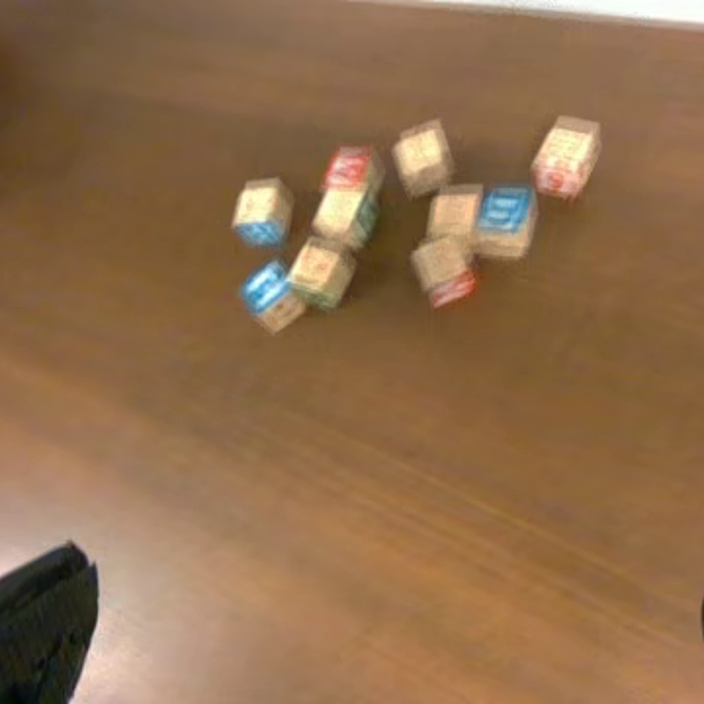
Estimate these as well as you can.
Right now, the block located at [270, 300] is 36.6 cm from the gripper tips.
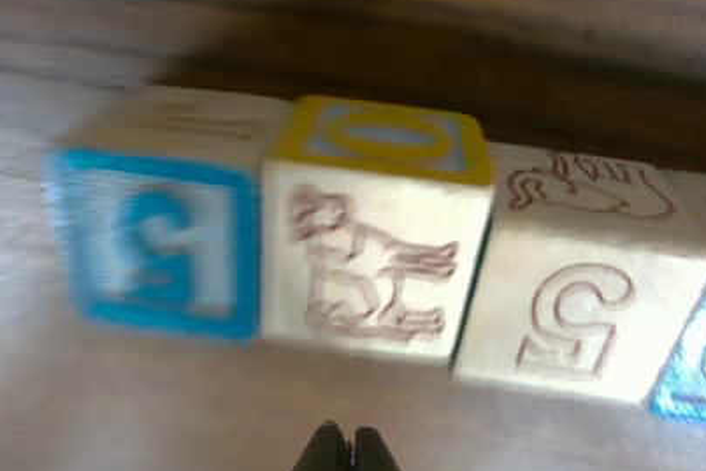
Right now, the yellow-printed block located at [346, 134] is 5.3 cm from the gripper tips.
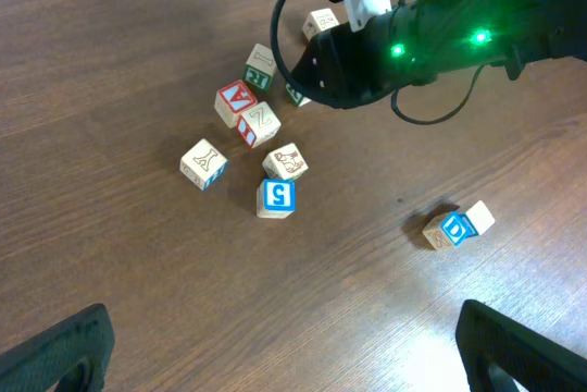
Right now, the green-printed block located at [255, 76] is 32.1 cm from the gripper tips.
